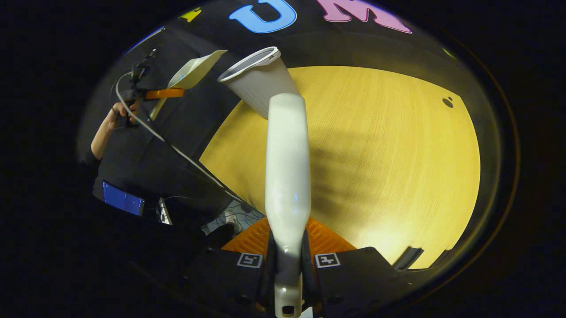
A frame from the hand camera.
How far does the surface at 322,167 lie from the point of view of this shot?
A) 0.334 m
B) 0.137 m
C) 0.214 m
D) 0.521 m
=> A)
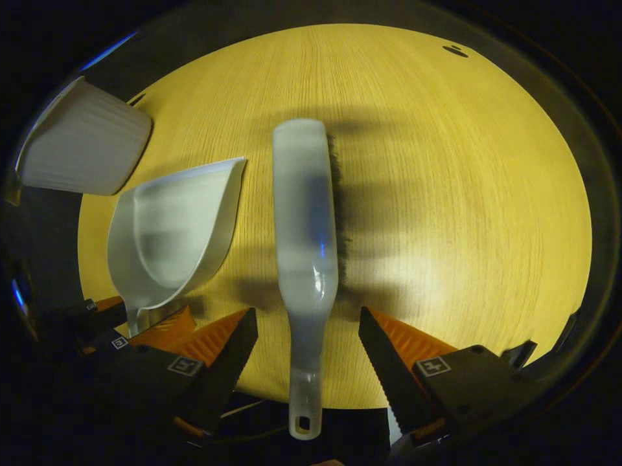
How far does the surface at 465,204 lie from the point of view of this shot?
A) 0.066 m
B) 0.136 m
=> B)
